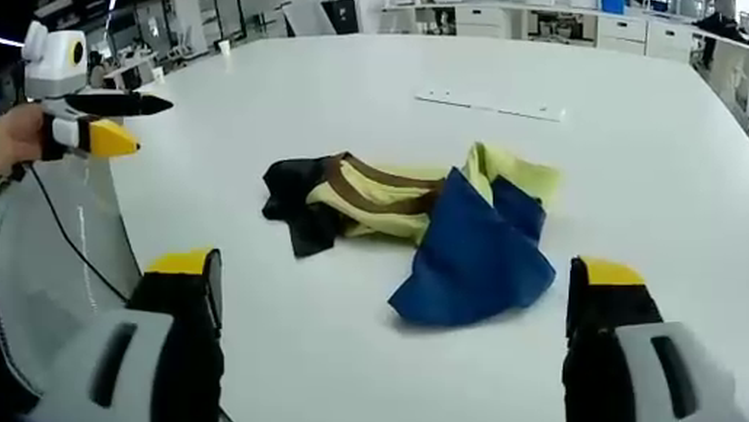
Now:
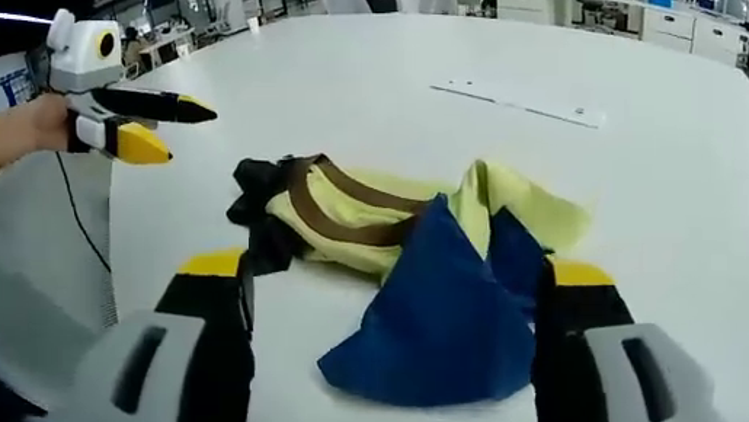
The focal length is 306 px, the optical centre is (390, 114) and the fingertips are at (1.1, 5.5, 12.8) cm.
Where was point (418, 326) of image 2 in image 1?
[456, 263]
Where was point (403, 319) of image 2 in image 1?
[445, 261]
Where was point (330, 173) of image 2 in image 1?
[358, 166]
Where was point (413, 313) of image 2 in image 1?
[451, 255]
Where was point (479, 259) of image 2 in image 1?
[491, 209]
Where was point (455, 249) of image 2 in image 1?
[475, 203]
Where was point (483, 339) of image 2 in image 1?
[506, 263]
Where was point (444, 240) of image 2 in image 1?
[464, 198]
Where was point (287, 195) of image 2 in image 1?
[327, 185]
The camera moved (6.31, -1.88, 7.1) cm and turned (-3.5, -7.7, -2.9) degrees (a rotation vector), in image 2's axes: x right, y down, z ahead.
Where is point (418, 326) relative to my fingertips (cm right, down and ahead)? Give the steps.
In image 1: (456, 263)
Lens distortion: too large to triangulate
Depth by eye ≈ 15.5 cm
Right of the camera ≈ 1.7 cm
Down from the camera ≈ 13.1 cm
From the fingertips = (right, down, depth) - fingertips = (1.7, 13.1, 15.5) - (1.1, 5.5, 12.8) = (0.6, 7.6, 2.7) cm
Between the fingers? no
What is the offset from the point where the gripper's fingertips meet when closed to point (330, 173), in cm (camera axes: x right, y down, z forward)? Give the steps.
In image 1: (358, 166)
Lens distortion: small
Corrected for the turn = (358, 166) rotated by (3.5, 7.7, 2.9) degrees = (397, 146)
Shift in x = 397 - 330 = 67 px
Pixels from centre = 397 - 390 = 7 px
Depth = (focal length × move right - pixels from centre × move ahead) / shift = (306 × 6.31 - 7 × 7.1) / 67 = (1930.86 - 49.7) / 67 = 1881.16 / 67 = 28.1 cm
Right of the camera ≈ -5.6 cm
Down from the camera ≈ 5.6 cm
From the fingertips = (right, down, depth) - fingertips = (-5.6, 5.6, 28.1) - (1.1, 5.5, 12.8) = (-6.7, 0.1, 15.3) cm
Between the fingers? no
